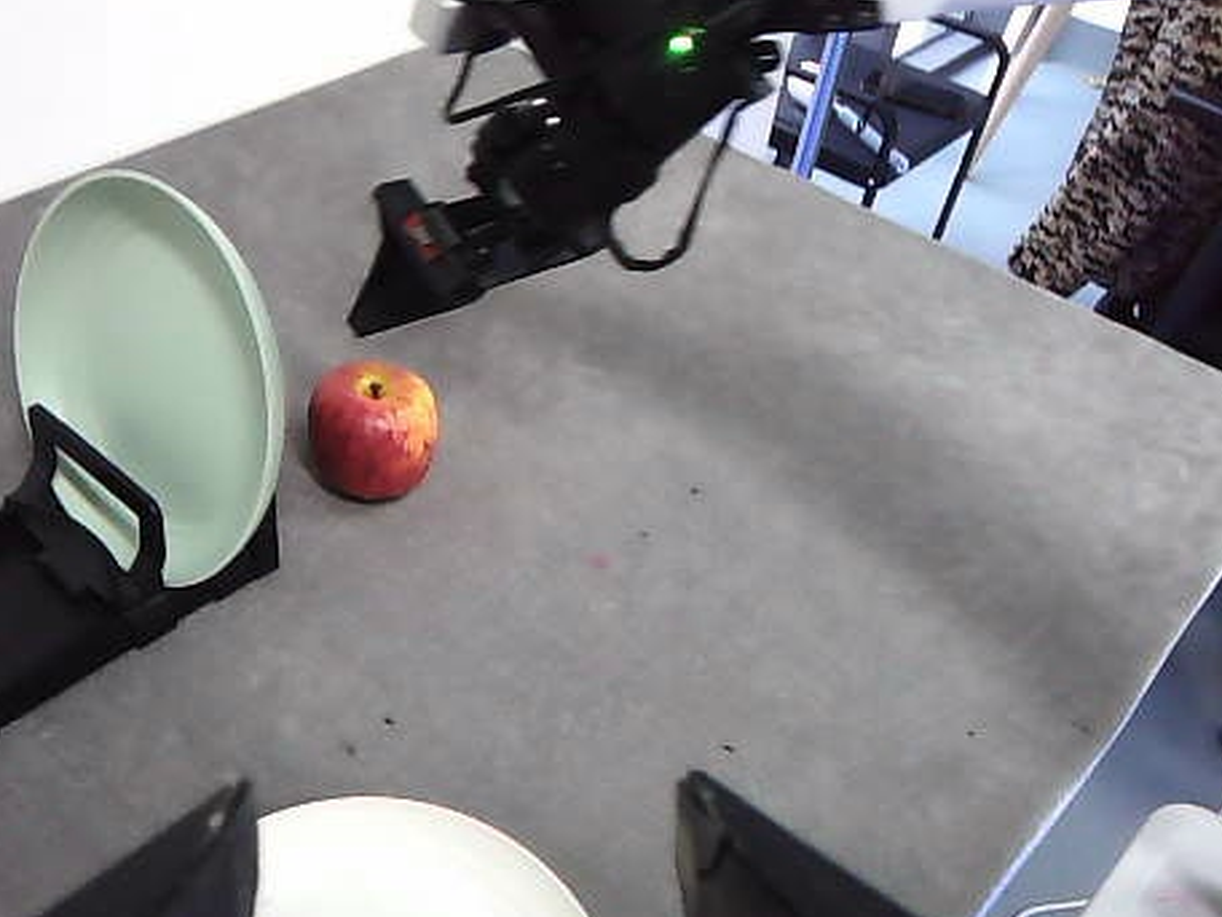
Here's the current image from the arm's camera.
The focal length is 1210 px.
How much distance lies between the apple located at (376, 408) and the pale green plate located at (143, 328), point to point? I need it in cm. approximately 12.8cm
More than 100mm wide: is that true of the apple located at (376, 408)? no
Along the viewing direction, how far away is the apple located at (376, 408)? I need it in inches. approximately 26.0in
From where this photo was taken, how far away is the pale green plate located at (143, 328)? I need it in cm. approximately 61.3cm
